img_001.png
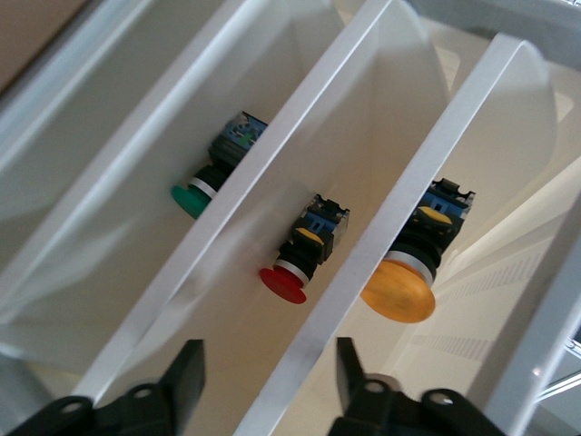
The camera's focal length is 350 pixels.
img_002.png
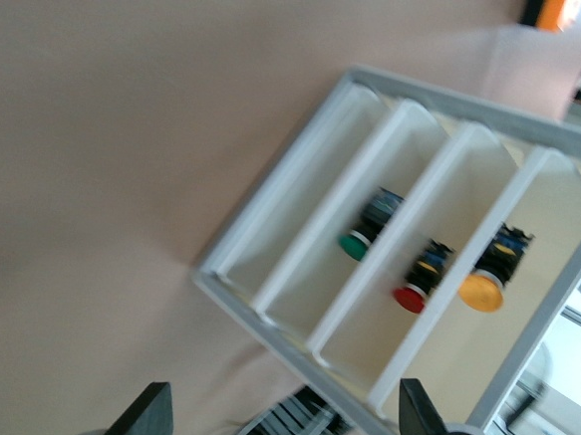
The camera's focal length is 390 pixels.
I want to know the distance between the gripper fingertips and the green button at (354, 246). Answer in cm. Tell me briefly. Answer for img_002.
approx 24.8cm
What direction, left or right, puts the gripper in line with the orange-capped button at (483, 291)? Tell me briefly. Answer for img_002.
That's right.
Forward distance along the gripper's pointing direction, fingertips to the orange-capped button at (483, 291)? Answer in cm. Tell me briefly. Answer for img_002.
It's 14.4cm.
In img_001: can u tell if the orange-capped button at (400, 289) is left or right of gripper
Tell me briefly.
I'm going with right.
